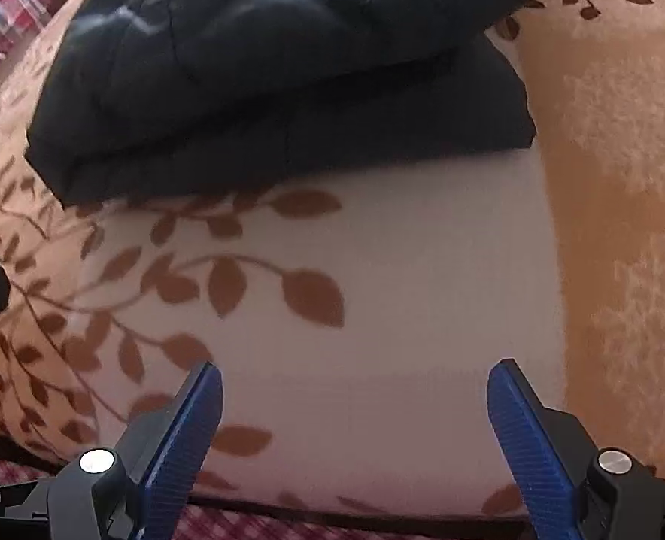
1. How much distance separates the camera from the spot at (280, 232)? Roughly is fine. Reply in plain English.
The camera's distance to the spot at (280, 232) comes out to 0.20 m.
2. Camera-to-spot at (301, 388) range? Roughly is fine. Reply in plain English.
The spot at (301, 388) is at a depth of 0.18 m.
3. Depth to the spot at (296, 343), please. Roughly is fine. Reply in plain English.
The depth at the spot at (296, 343) is 0.18 m.
4. What distance separates the spot at (301, 388) from the spot at (296, 343)? Roughly is fine. Reply in plain English.
The direct distance between the spot at (301, 388) and the spot at (296, 343) works out to 0.02 m.
5. What distance is the spot at (34, 402) from the camera at? Roughly is fine. Reply in plain English.
The camera sees the spot at (34, 402) at a depth of 0.22 m.
6. What is the distance between the spot at (280, 232) and the spot at (34, 402), measured point to point? Roughly is fine. Reply in plain English.
The Euclidean distance from the spot at (280, 232) to the spot at (34, 402) measures 0.17 m.
7. Between the spot at (149, 73) and the spot at (156, 165), what's closest to the camera? Reply in plain English.
Comparing the spot at (149, 73) with the spot at (156, 165), the nearer to the camera is the spot at (149, 73).
8. Say the depth of the spot at (471, 469). Roughly is fine. Reply in plain English.
The depth of the spot at (471, 469) is 0.15 m.
